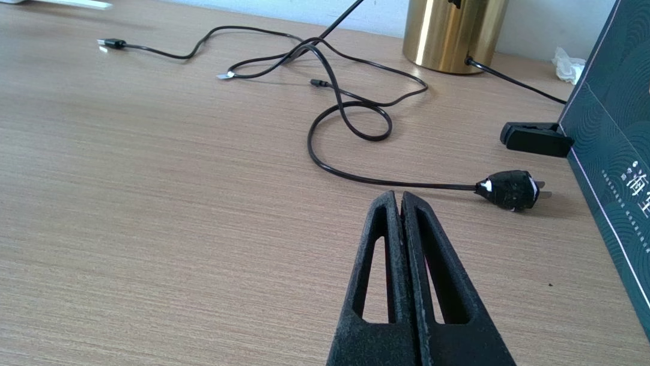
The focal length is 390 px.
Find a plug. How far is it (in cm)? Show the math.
Location: (510, 188)
Edge pixels: (479, 194), (543, 186)
Size in pixels = sqrt((543 - 479)^2 + (194 - 186)^2) = 64 px
Physical size: about 5.2 cm
Distance from the camera = focal length * physical size / size in pixels = 390 * 5.2 / 64 = 31.7 cm
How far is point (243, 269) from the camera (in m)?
0.239
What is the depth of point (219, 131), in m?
0.347
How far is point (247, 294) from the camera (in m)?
0.225
